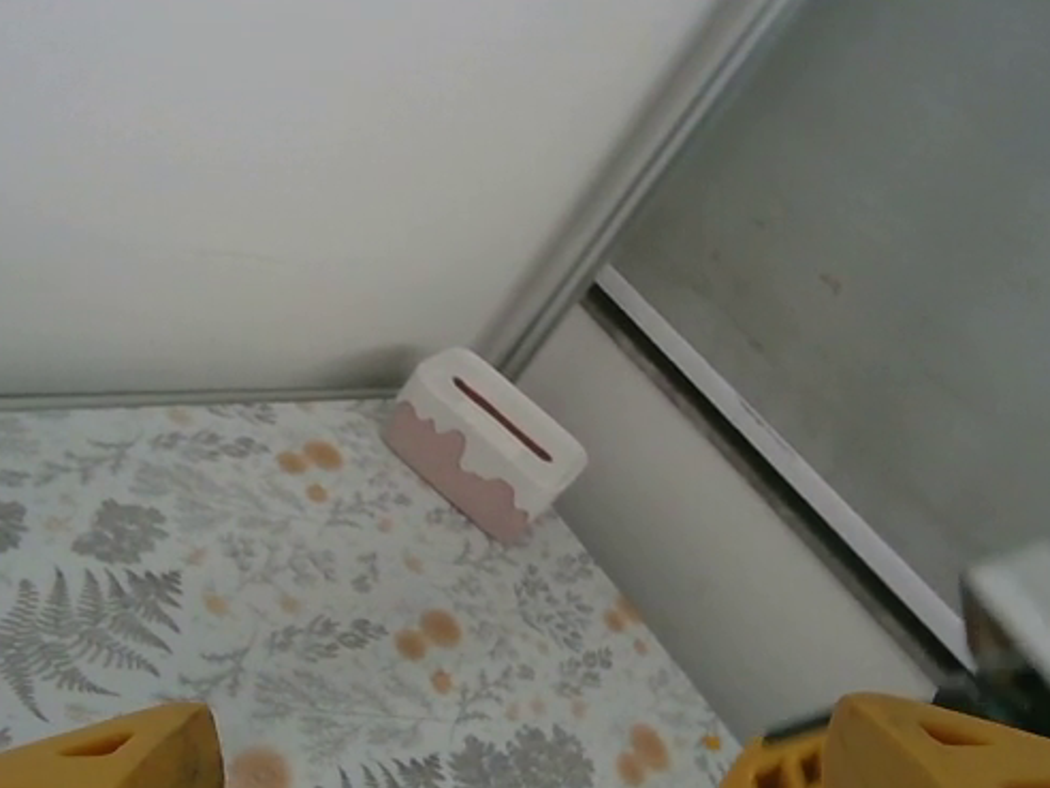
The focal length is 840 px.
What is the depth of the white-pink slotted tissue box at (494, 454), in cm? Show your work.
Actual size ≈ 18.2 cm
Opposite edges: (409, 381), (551, 503)
Size in the image = sqrt((551 - 409)^2 + (503 - 381)^2) = 187 px
Distance = focal length * actual size / size in the image = 840 * 18.2 / 187 = 81.8 cm
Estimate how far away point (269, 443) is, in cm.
76.3
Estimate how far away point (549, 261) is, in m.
1.010
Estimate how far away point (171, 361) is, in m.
0.764
